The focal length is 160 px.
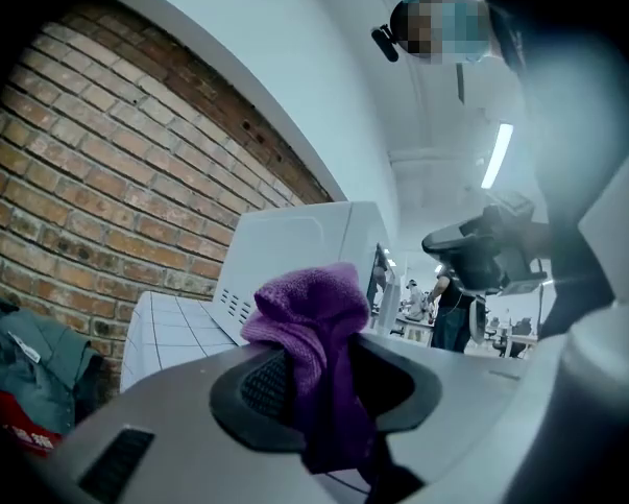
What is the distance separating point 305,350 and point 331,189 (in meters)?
0.879

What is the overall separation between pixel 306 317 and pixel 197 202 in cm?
50.1

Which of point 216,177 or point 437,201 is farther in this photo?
point 437,201

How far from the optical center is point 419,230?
288.1 cm

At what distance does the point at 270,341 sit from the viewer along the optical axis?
8.5 centimetres

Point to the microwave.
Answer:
[295, 252]

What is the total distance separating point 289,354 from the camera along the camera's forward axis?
8.3 cm

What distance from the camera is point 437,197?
2.529 meters

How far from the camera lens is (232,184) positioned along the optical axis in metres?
0.488

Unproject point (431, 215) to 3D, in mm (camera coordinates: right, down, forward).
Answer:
(2438, -783, 2812)

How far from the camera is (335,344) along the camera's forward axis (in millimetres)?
95

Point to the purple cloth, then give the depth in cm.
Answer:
(311, 326), 9.4 cm

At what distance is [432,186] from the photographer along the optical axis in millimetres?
2334

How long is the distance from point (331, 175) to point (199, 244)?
64.4cm

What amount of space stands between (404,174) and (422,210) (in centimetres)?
105.9

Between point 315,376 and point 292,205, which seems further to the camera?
point 292,205

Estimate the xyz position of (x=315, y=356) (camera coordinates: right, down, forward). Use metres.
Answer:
(0.000, 0.065, 0.087)

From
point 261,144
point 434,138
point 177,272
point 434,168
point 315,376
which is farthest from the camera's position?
point 434,168

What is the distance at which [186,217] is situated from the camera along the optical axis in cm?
38.3
